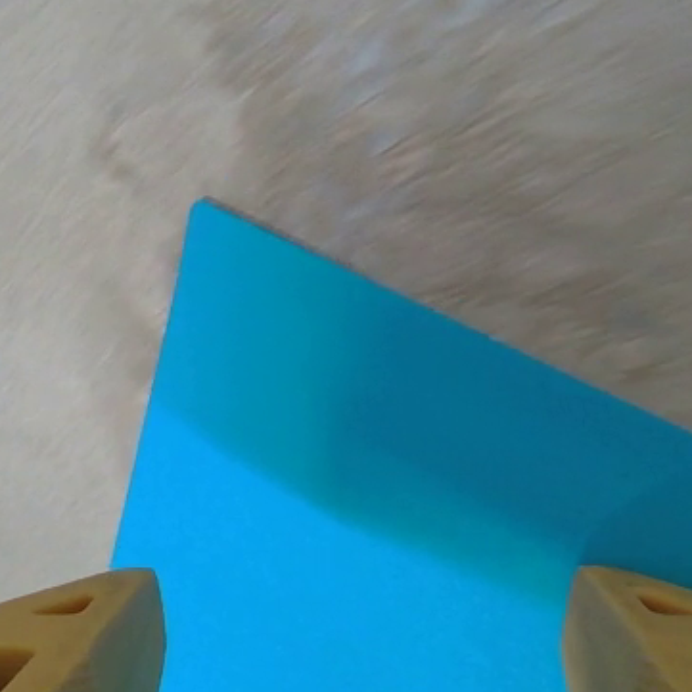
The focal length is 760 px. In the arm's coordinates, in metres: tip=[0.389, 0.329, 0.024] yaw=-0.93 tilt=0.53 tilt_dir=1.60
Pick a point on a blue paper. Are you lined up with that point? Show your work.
Blue paper: at (372, 495)
Going straight down, the gripper lands at: (401, 564)
Offset right in the picture: about -0.004 m
Offset up in the picture: about 0.009 m
Picture right, in the arm's axes = (cos(yaw), sin(yaw)) = (cos(-0.93), sin(-0.93)) = (0.598, -0.802)
Picture up, in the arm's axes = (-sin(yaw), cos(yaw)) = (0.802, 0.598)
Move = offset right * picture right + offset up * picture up = -0.004 * (0.598, -0.802) + 0.009 * (0.802, 0.598) = (0.005, 0.009) m
Target = tip + move = (0.389, 0.329) + (0.005, 0.009) = (0.394, 0.338) m
Distance to move = sqrt(0.005^2 + 0.009^2) = 0.010 m
Lined up (within 0.02 m)? 0.010 < 0.02, so yes
